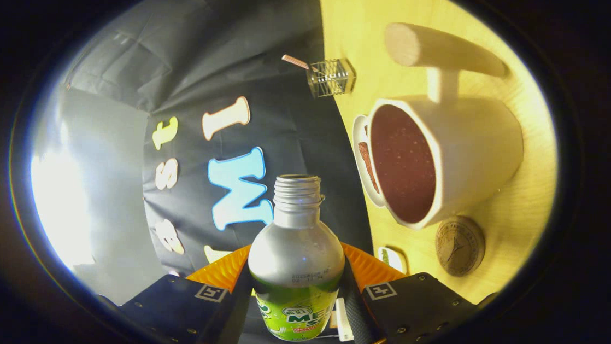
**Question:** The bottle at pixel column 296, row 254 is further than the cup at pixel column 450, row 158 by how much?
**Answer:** Looks like 1.5 inches.

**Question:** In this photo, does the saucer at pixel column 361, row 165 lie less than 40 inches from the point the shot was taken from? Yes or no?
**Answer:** Yes

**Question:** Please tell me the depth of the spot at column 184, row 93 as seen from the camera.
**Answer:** The spot at column 184, row 93 sits about 33.5 inches away.

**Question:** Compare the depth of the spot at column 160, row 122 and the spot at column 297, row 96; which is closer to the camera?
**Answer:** Going with the spot at column 297, row 96.

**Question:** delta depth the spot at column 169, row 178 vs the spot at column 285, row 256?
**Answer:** 27.2 inches, approximately.

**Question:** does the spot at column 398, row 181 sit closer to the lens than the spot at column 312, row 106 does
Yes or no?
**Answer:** Yes

